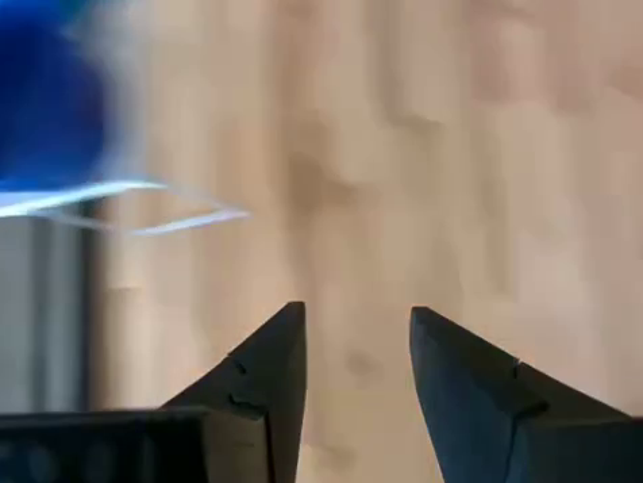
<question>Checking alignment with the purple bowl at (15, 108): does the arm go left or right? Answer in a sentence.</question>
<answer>The lateral correction needed for the purple bowl at (15, 108) is to the left.</answer>
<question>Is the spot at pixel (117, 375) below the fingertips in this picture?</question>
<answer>Yes.</answer>
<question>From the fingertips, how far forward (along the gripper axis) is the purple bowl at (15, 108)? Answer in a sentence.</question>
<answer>Looking down the gripper's axis, the fingertips are behind the purple bowl at (15, 108) by 22.2 centimeters.</answer>
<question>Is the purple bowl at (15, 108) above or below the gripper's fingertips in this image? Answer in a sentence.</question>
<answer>The purple bowl at (15, 108) appears above the gripper's fingertips in the image.</answer>
